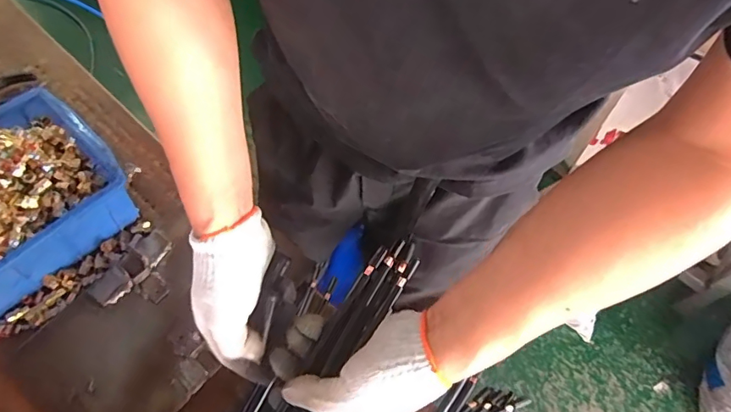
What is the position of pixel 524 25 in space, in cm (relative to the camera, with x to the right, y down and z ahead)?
(8.0, -9.2, 25.9)

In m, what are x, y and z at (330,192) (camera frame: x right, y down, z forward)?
(-0.045, -0.017, 0.606)

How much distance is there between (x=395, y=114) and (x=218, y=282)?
19.1 cm

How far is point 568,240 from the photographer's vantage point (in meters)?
0.361

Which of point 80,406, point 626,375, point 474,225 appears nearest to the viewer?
point 80,406

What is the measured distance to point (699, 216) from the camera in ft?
1.047

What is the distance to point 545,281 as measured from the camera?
1.191 ft

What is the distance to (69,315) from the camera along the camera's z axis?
513 millimetres

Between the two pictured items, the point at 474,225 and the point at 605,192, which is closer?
the point at 605,192

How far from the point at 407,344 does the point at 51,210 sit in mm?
411

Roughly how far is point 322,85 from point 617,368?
53.95 inches

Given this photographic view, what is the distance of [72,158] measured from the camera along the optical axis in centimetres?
55.9

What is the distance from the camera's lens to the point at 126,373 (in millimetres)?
496

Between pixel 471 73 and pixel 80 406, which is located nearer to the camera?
pixel 471 73

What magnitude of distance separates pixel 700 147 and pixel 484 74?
140mm

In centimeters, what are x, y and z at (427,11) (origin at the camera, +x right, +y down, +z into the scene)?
(3.3, -10.6, 27.3)

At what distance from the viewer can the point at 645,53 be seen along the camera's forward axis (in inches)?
10.04

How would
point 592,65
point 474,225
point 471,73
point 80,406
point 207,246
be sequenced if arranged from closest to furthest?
point 592,65
point 471,73
point 207,246
point 80,406
point 474,225

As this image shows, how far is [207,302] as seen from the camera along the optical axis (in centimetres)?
39.0

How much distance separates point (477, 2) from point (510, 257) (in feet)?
0.650

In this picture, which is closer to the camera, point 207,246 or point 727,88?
point 727,88

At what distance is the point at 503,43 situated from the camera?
275mm

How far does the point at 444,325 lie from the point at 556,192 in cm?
13.1
